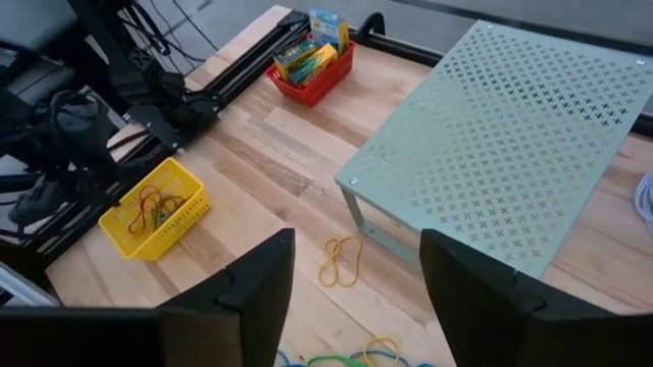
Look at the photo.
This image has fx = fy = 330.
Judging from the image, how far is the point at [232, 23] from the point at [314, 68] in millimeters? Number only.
2478

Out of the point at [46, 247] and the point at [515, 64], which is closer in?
point at [515, 64]

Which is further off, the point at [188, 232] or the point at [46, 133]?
point at [188, 232]

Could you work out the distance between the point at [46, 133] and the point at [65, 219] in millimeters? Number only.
317

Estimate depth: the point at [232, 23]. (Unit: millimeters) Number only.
2673

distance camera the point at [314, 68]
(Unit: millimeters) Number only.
586

